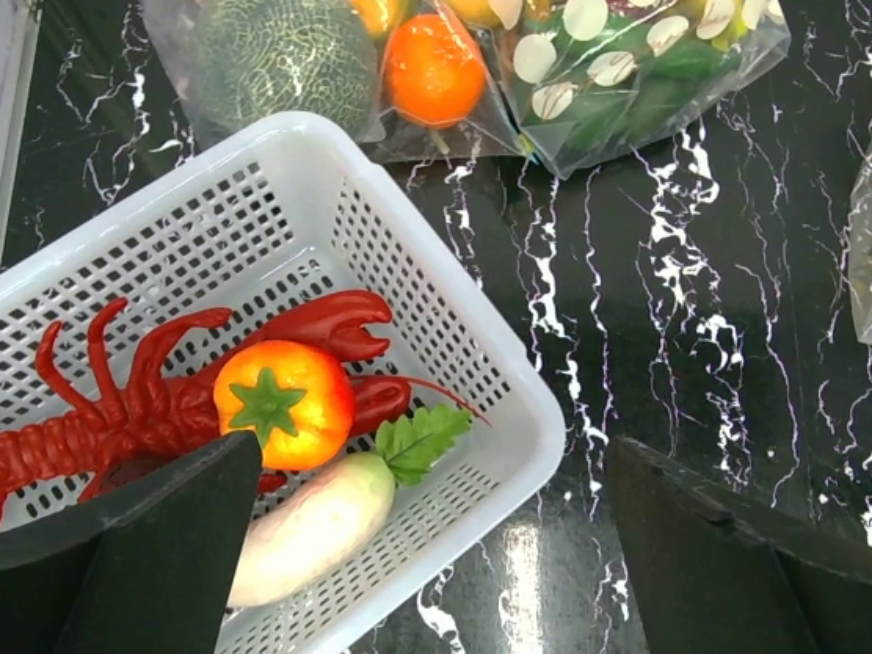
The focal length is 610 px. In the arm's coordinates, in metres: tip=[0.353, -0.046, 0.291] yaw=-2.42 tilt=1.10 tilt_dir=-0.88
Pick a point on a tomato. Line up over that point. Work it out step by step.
Tomato: at (284, 400)
Where the gripper would land: (406, 492)
Offset right in the image ≈ -0.069 m
Offset up in the image ≈ 0.045 m
Image right, in the arm's axes = (cos(yaw), sin(yaw)) = (cos(-2.42), sin(-2.42)) = (-0.751, -0.661)
Image up, in the arm's axes = (-sin(yaw), cos(yaw)) = (0.661, -0.751)
Move = offset right × image right + offset up × image up = -0.069 × (-0.751, -0.661) + 0.045 × (0.661, -0.751) = (0.082, 0.012) m
Goal = tip + move = (0.353, -0.046) + (0.082, 0.012) = (0.435, -0.034) m
Distance to move = √(0.082² + 0.012²) = 0.083 m
Lined up already (within 0.02 m)? 0.083 ≥ 0.02, so no
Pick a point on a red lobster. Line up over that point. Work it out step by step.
Red lobster: at (109, 414)
Where the gripper would land: (406, 492)
Offset right in the image ≈ -0.183 m
Offset up in the image ≈ 0.041 m
Image right, in the arm's axes = (cos(yaw), sin(yaw)) = (cos(-2.42), sin(-2.42)) = (-0.751, -0.661)
Image up, in the arm's axes = (-sin(yaw), cos(yaw)) = (0.661, -0.751)
Move = offset right × image right + offset up × image up = -0.183 × (-0.751, -0.661) + 0.041 × (0.661, -0.751) = (0.165, 0.090) m
Goal = tip + move = (0.353, -0.046) + (0.165, 0.090) = (0.518, 0.044) m
Distance to move = √(0.165² + 0.090²) = 0.188 m
Lined up already (within 0.02 m)? 0.188 ≥ 0.02, so no
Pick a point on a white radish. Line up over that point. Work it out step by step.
White radish: at (312, 523)
Where the gripper would land: (406, 492)
Offset right in the image ≈ -0.055 m
Offset up in the image ≈ -0.020 m
Image right, in the arm's axes = (cos(yaw), sin(yaw)) = (cos(-2.42), sin(-2.42)) = (-0.751, -0.661)
Image up, in the arm's axes = (-sin(yaw), cos(yaw)) = (0.661, -0.751)
Move = offset right × image right + offset up × image up = -0.055 × (-0.751, -0.661) + (-0.020) × (0.661, -0.751) = (0.028, 0.051) m
Goal = tip + move = (0.353, -0.046) + (0.028, 0.051) = (0.381, 0.005) m
Distance to move = √(0.028² + 0.051²) = 0.058 m
Lined up already (within 0.02 m)? 0.058 ≥ 0.02, so no
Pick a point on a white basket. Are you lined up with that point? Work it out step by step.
White basket: at (297, 140)
Where the gripper would land: (406, 492)
Offset right in the image ≈ -0.072 m
Offset up in the image ≈ 0.198 m
Image right, in the arm's axes = (cos(yaw), sin(yaw)) = (cos(-2.42), sin(-2.42)) = (-0.751, -0.661)
Image up, in the arm's axes = (-sin(yaw), cos(yaw)) = (0.661, -0.751)
Move = offset right × image right + offset up × image up = -0.072 × (-0.751, -0.661) + 0.198 × (0.661, -0.751) = (0.185, -0.101) m
Goal = tip + move = (0.353, -0.046) + (0.185, -0.101) = (0.538, -0.147) m
Distance to move = √(0.185² + (-0.101)²) = 0.211 m
Lined up (within 0.02 m)? 0.211 ≥ 0.02, so no
